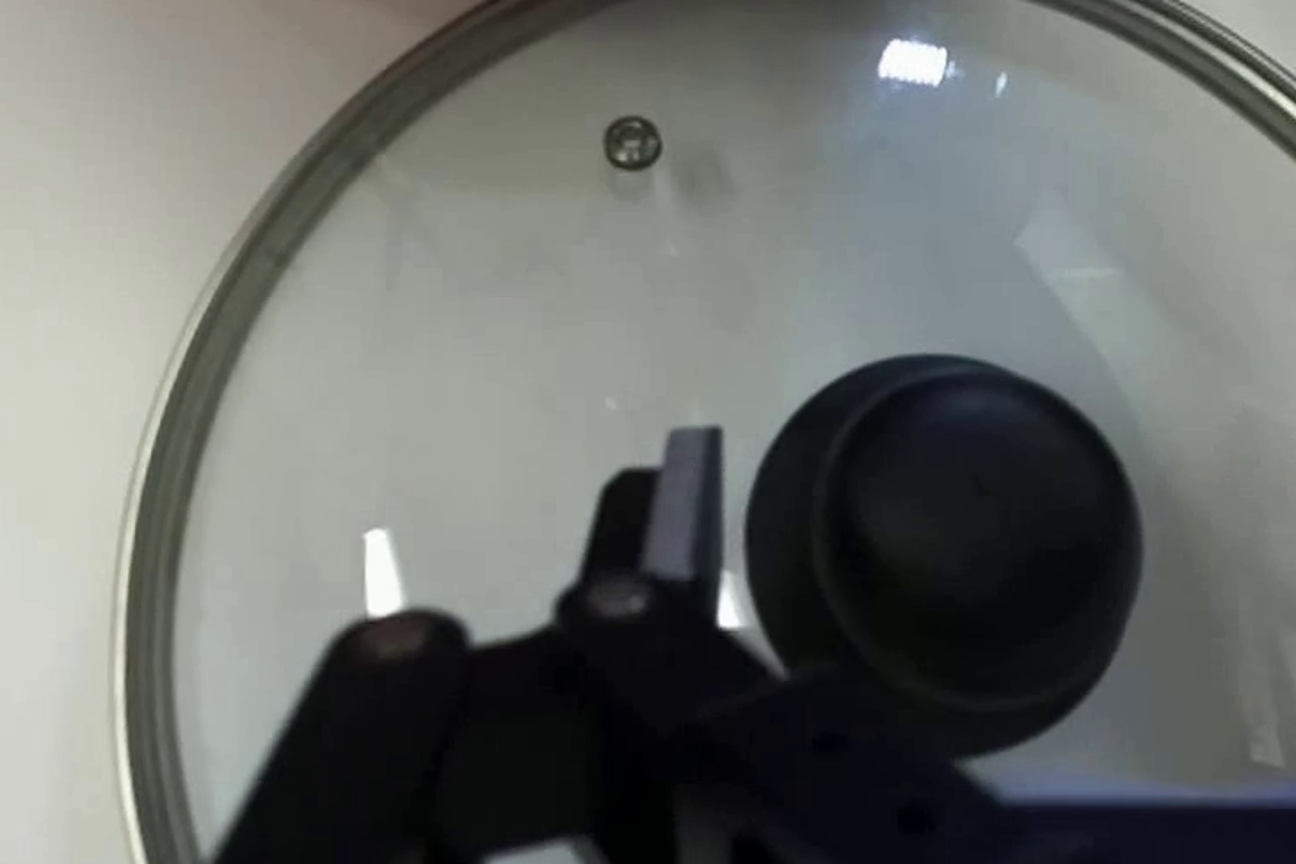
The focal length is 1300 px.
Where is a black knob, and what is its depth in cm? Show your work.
Location: (946, 514)
Edge pixels: (770, 448), (1121, 637)
Size in pixels = √((1121 - 770)² + (637 - 448)²) = 399 px
Real size ≈ 5.6 cm
Distance from the camera = focal length × real size / size in pixels = 1300 × 5.6 / 399 = 18.2 cm
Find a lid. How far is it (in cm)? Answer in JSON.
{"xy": [820, 146], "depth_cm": 24.9}
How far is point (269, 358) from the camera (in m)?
0.225
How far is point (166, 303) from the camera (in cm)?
22.6
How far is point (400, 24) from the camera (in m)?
0.245
